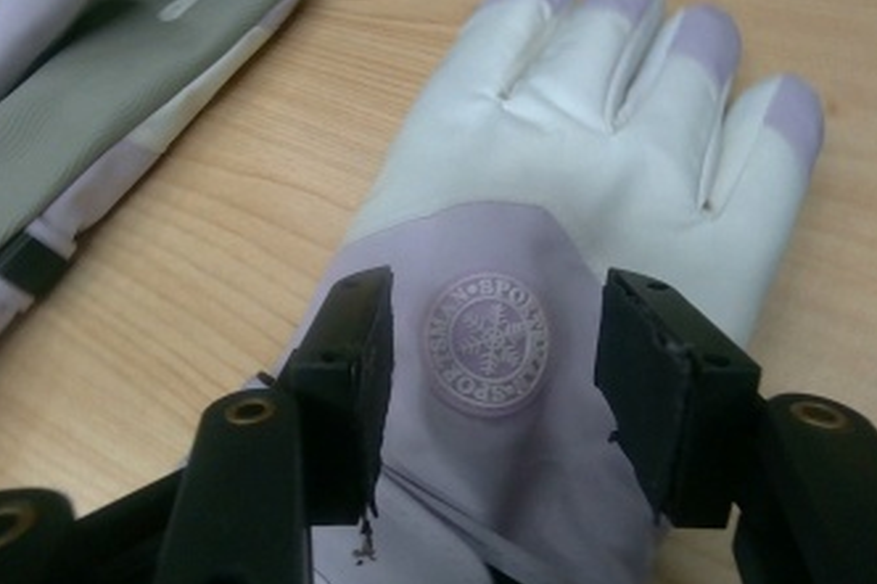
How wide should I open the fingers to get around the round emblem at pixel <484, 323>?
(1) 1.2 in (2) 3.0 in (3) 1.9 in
1
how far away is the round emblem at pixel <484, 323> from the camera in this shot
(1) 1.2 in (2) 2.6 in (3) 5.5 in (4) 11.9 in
3
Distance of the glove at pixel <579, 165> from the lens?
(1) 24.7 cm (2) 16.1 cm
2
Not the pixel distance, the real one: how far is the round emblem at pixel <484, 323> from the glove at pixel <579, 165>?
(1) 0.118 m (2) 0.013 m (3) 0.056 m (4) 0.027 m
3
